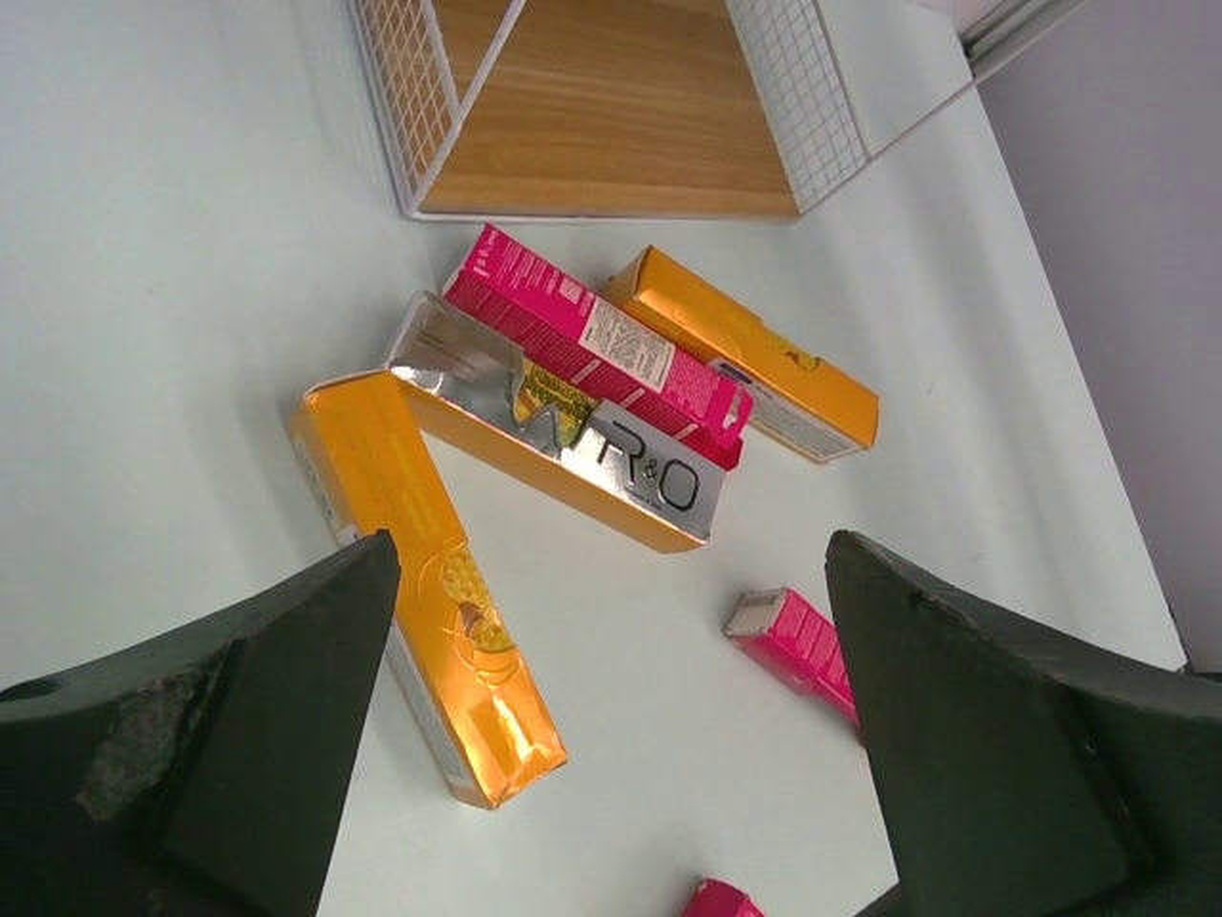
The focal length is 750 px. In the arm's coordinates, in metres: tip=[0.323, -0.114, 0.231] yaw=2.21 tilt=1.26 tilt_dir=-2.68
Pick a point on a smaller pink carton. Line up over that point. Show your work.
Smaller pink carton: at (778, 629)
Where the gripper would land: (370, 647)
Offset right in the picture: about 0.210 m
Offset up in the picture: about 0.016 m
Picture right, in the arm's axes = (cos(yaw), sin(yaw)) = (cos(2.21), sin(2.21)) = (-0.597, 0.803)
Picture up, in the arm's axes = (-sin(yaw), cos(yaw)) = (-0.803, -0.597)
Move = offset right * picture right + offset up * picture up = 0.210 * (-0.597, 0.803) + 0.016 * (-0.803, -0.597) = (-0.138, 0.159) m
Target = tip + move = (0.323, -0.114) + (-0.138, 0.159) = (0.185, 0.045) m
Distance to move = sqrt((-0.138)^2 + 0.159^2) = 0.211 m
Lined up before the move (within 0.02 m)? 0.211 >= 0.02, so no
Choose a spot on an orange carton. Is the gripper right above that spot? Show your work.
Orange carton: at (455, 660)
Where the gripper would land: (370, 647)
Offset right in the picture: about 0.025 m
Offset up in the picture: about -0.008 m
Picture right, in the arm's axes = (cos(yaw), sin(yaw)) = (cos(2.21), sin(2.21)) = (-0.597, 0.803)
Picture up, in the arm's axes = (-sin(yaw), cos(yaw)) = (-0.803, -0.597)
Move = offset right * picture right + offset up * picture up = 0.025 * (-0.597, 0.803) + (-0.008) * (-0.803, -0.597) = (-0.009, 0.025) m
Target = tip + move = (0.323, -0.114) + (-0.009, 0.025) = (0.314, -0.089) m
Distance to move = sqrt((-0.009)^2 + 0.025^2) = 0.027 m
Lined up (within 0.02 m)? 0.027 >= 0.02, so no
